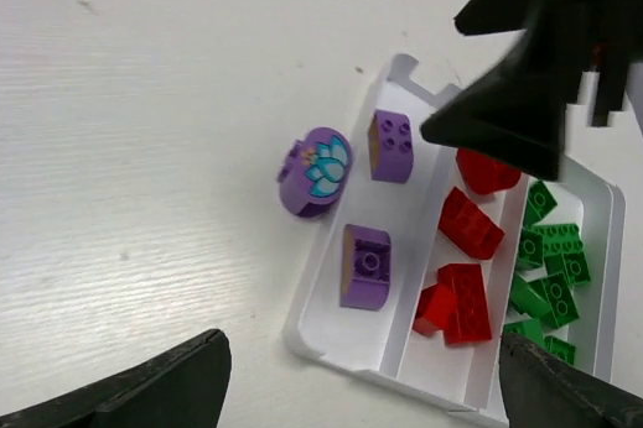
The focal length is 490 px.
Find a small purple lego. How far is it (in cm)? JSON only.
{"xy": [390, 128], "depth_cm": 39.5}
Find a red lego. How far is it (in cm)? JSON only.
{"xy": [465, 224], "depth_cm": 41.0}
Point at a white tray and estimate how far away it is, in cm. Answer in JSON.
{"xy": [373, 345], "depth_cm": 37.2}
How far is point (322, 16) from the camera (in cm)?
41.8
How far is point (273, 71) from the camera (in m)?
0.39
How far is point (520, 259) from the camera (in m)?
0.43
